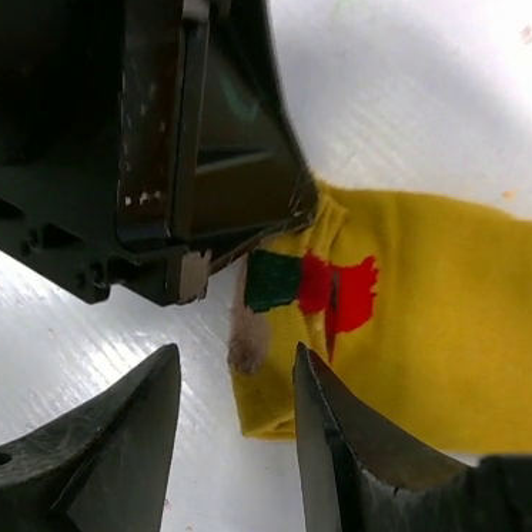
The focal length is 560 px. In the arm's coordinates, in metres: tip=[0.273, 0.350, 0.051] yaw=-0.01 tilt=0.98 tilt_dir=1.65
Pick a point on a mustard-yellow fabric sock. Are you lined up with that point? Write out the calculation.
Mustard-yellow fabric sock: pixel (497, 333)
Going straight down, the gripper lands at: (251, 358)
Error right in the image ≈ 0.076 m
Error up in the image ≈ 0.008 m
Image right, in the arm's axes = (cos(yaw), sin(yaw)) = (cos(-0.01), sin(-0.01)) = (1.000, -0.010)
Image up, in the arm's axes = (-sin(yaw), cos(yaw)) = (0.010, 1.000)
Move = error right × image right + error up × image up = 0.076 × (1.000, -0.010) + 0.008 × (0.010, 1.000) = (0.076, 0.007) m
New position = tip + move = (0.273, 0.350) + (0.076, 0.007) = (0.349, 0.357) m
Length of the move = √(0.076² + 0.007²) = 0.076 m
Lined up (within 0.02 m)? 0.076 ≥ 0.02, so no
